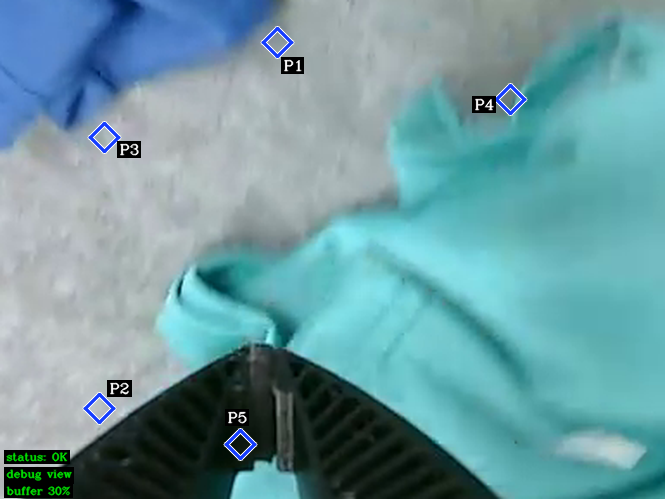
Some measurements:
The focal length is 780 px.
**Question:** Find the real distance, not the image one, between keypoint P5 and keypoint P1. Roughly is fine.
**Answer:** 0.09 m

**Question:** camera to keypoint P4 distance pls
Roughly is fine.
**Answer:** 0.18 m

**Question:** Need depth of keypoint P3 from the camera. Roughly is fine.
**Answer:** 0.18 m

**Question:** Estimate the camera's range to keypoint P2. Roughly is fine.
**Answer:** 0.23 m

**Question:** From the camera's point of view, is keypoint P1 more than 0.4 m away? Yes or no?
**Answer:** no

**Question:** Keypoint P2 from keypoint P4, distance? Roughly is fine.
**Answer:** 0.14 m

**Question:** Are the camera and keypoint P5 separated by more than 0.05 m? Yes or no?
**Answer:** yes

